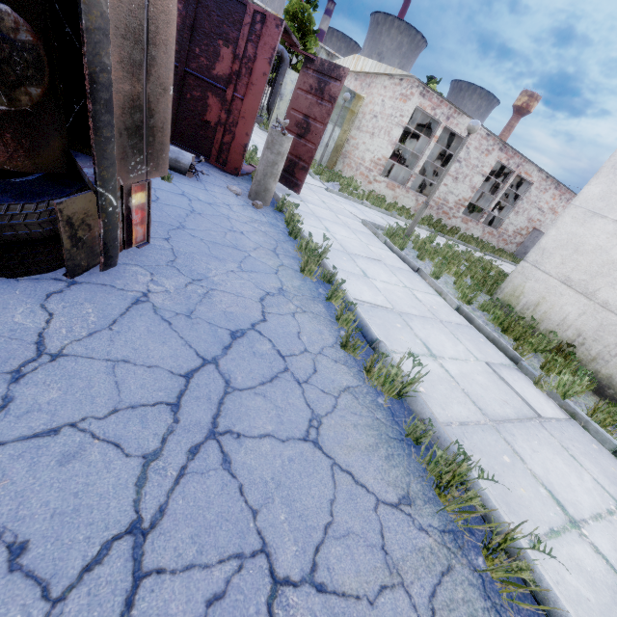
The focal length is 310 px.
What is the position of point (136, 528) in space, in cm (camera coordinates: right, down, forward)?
(-79, 101, 142)

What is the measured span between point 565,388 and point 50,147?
6343 mm

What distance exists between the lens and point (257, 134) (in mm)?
18422

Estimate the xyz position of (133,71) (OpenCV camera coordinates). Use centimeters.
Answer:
(-122, -164, 214)

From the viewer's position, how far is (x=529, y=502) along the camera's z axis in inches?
103

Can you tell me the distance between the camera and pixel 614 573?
7.77 ft

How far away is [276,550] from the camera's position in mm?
1571

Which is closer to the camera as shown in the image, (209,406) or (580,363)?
(209,406)

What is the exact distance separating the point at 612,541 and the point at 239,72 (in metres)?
8.98

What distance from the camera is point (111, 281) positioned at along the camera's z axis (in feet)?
8.82

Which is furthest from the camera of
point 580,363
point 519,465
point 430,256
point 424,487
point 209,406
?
point 430,256

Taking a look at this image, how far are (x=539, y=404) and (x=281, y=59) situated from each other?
90.8 feet

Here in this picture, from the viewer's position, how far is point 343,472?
2102mm

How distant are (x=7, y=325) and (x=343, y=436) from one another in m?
2.39

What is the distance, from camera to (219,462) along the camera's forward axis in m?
1.81

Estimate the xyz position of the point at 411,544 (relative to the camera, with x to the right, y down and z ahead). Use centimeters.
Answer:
(63, 144, 189)

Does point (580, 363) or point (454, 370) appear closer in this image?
point (454, 370)

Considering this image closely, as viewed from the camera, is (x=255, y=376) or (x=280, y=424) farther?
(x=255, y=376)

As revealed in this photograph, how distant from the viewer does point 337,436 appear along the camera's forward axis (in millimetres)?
2338

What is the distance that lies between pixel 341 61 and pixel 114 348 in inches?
885

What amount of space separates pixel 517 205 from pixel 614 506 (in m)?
20.6

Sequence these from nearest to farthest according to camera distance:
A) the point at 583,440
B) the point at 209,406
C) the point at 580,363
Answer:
the point at 209,406
the point at 583,440
the point at 580,363

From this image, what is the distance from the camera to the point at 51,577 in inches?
46.9
